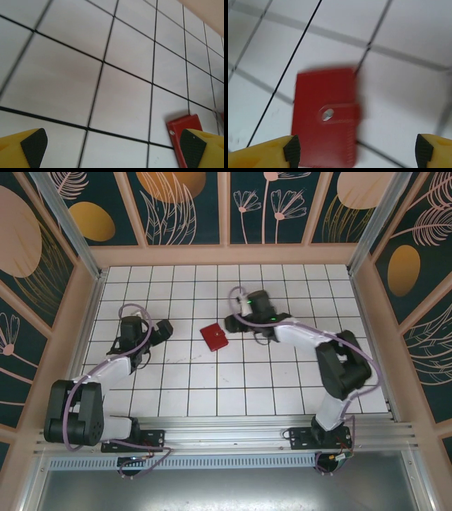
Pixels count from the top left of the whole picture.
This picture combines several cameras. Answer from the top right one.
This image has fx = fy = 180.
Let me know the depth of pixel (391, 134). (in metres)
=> Approx. 0.177 metres
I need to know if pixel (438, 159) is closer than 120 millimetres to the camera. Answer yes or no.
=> Yes
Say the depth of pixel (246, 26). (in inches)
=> Approx. 12.5 inches
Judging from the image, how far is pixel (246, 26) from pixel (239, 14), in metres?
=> Approx. 0.038 metres
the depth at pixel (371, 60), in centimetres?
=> Approx. 20.4 centimetres
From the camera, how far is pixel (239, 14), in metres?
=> Approx. 0.334 metres
